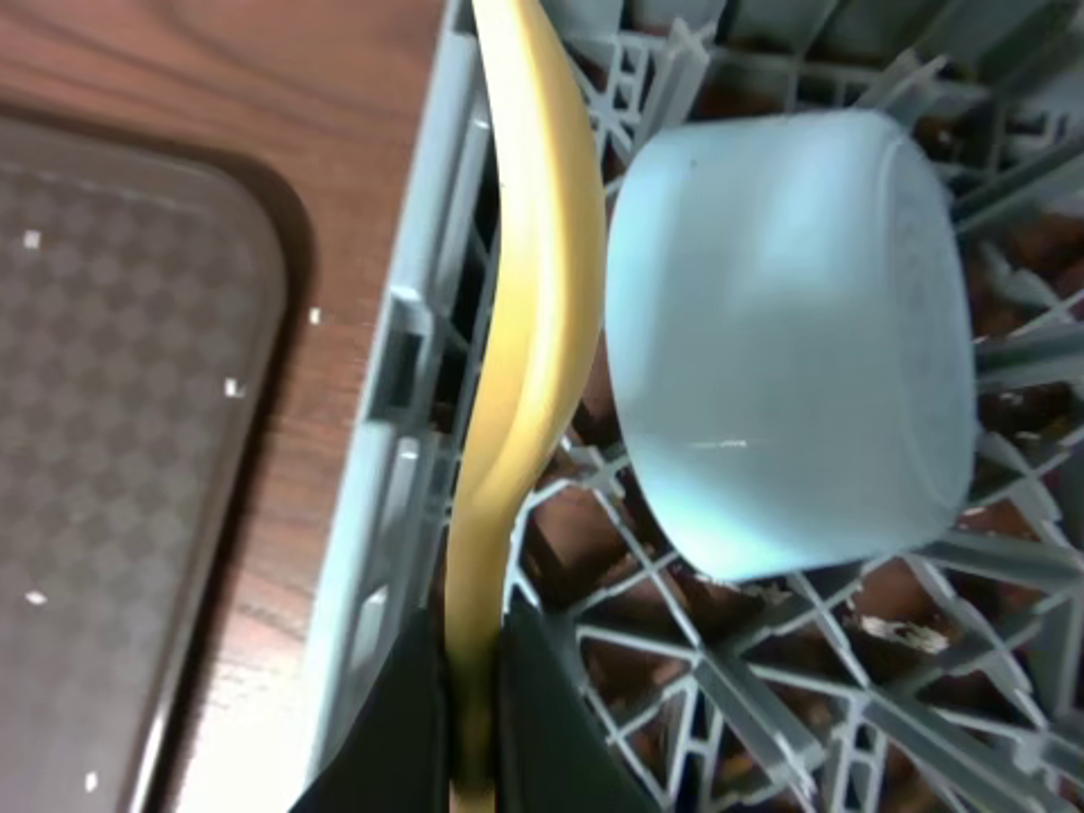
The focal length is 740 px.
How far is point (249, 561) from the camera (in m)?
0.27
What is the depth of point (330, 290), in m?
0.27
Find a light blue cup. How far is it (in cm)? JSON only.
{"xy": [791, 369], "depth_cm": 14.3}
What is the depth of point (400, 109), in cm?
27.7
